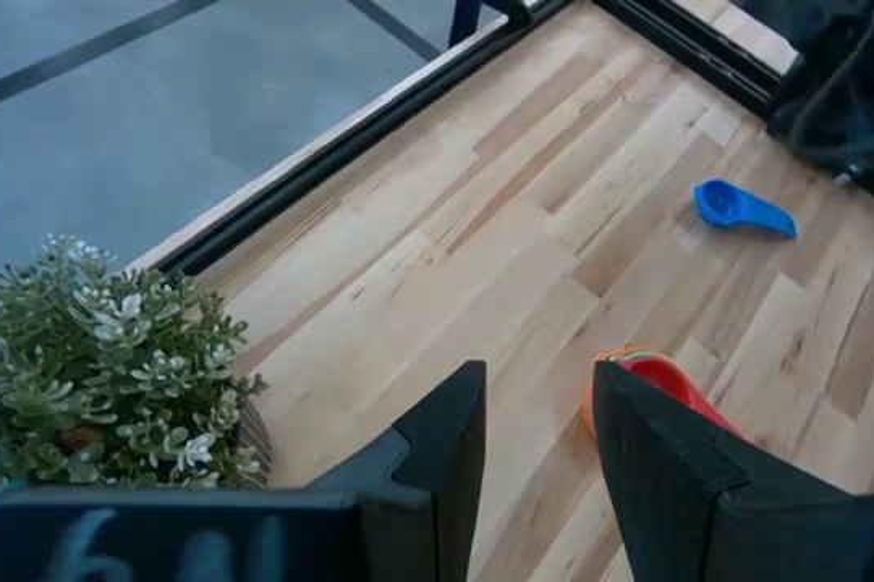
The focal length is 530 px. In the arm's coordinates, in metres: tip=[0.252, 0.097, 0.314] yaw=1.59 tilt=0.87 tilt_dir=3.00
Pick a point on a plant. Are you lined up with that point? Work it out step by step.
Plant: at (112, 396)
Going straight down, the gripper lands at: (433, 530)
Error right in the image ≈ -0.145 m
Error up in the image ≈ 0.030 m
Image right, in the arm's axes = (cos(yaw), sin(yaw)) = (cos(1.59), sin(1.59)) = (-0.019, 1.000)
Image up, in the arm's axes = (-sin(yaw), cos(yaw)) = (-1.000, -0.019)
Move = error right × image right + error up × image up = -0.145 × (-0.019, 1.000) + 0.030 × (-1.000, -0.019) = (-0.027, -0.146) m
Target = tip + move = (0.252, 0.097) + (-0.027, -0.146) = (0.225, -0.049) m
Length of the move = √((-0.027)² + (-0.146)²) = 0.148 m
Lined up (within 0.02 m)? 0.148 ≥ 0.02, so no
